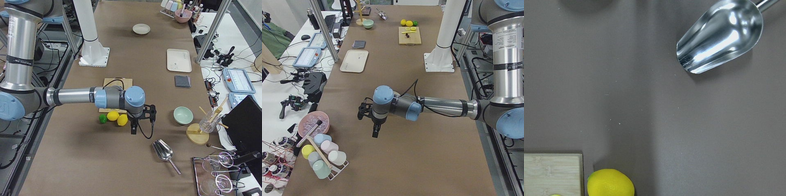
(1) If I drew a straight line from the metal scoop at (720, 34) to point (775, 109), how long would it be, in cm? Digits only.
Solution: 17.1
(2) depth of the metal scoop at (720, 34)
Give it in cm. Digits only.
Solution: 32.3
(3) Pick the nearer of point (708, 34) and point (567, 61).
Solution: point (708, 34)
(4) Estimate how far from the lens point (582, 69) is. Give it in cm. Digits only.
Solution: 37.8
